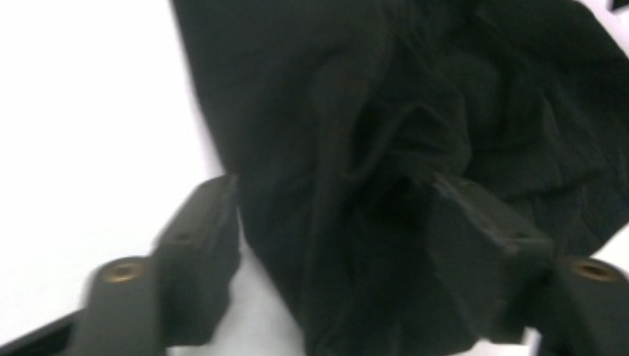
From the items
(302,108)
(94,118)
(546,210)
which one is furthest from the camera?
(546,210)

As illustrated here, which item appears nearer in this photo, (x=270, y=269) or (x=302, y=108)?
(x=270, y=269)

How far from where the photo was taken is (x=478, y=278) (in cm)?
7.7

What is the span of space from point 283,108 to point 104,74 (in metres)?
0.08

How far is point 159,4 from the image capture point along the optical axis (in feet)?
0.60

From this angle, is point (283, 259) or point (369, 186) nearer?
point (283, 259)

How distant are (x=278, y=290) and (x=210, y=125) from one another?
0.258ft

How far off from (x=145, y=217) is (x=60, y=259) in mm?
30

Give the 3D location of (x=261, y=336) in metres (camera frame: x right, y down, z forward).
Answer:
(-0.019, 0.057, 0.131)

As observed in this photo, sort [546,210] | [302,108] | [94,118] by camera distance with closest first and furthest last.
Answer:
1. [94,118]
2. [302,108]
3. [546,210]

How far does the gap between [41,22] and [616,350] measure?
0.694ft

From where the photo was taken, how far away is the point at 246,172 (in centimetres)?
15.1

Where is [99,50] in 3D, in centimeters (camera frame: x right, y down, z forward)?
(-9.6, -5.7, 16.0)

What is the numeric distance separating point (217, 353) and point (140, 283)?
0.07 m

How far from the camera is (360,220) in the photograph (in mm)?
157

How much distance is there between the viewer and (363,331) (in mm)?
126

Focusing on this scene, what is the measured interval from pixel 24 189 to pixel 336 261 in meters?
0.12

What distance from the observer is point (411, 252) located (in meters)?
0.16

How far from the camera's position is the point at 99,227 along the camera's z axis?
0.428 ft

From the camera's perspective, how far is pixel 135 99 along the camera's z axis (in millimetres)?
157

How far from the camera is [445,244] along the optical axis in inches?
3.55

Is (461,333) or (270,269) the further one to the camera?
(461,333)

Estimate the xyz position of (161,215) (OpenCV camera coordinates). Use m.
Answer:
(-0.059, 0.014, 0.140)
